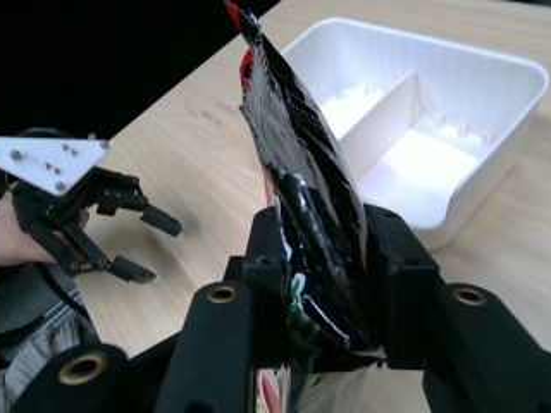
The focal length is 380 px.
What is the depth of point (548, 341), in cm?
24.9
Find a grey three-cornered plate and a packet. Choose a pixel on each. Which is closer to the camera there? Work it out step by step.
Grey three-cornered plate: pixel (33, 159), depth ≈ 28.7 cm
Packet: pixel (302, 172), depth ≈ 7.8 cm
Comparison: 7.8 < 28.7
Closer: packet
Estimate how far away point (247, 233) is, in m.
0.388
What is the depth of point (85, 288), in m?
0.422
